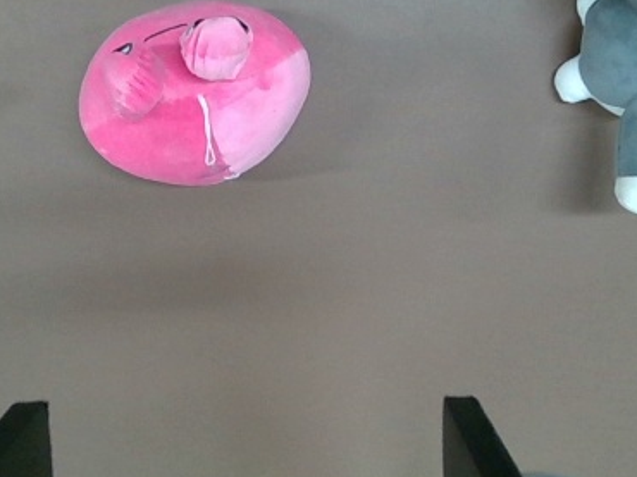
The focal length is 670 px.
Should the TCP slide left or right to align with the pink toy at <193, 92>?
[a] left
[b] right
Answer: [a] left
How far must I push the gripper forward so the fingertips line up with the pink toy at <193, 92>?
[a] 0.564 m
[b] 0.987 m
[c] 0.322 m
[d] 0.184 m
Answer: [c] 0.322 m
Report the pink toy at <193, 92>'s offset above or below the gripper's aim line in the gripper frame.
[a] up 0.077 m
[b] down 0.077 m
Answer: [a] up 0.077 m
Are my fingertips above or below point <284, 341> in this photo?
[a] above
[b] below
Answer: [b] below
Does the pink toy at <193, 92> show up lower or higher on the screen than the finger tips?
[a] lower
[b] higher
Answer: [b] higher
